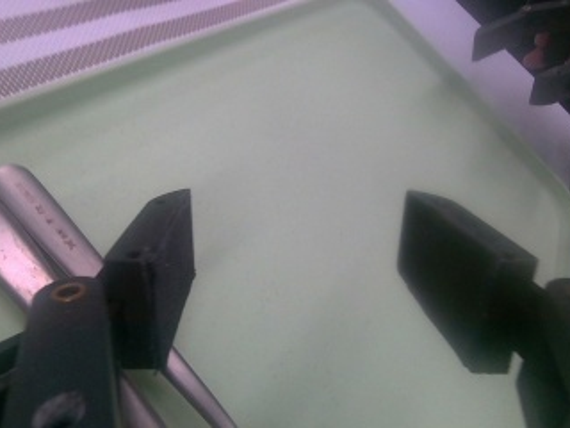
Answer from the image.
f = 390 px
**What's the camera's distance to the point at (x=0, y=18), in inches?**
5.9 in

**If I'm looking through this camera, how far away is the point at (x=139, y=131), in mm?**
156 mm

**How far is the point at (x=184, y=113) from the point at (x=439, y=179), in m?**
0.173 m

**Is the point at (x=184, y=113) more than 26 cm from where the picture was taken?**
nope

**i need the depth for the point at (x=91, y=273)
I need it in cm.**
12.0 cm

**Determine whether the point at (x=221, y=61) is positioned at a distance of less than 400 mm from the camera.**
yep

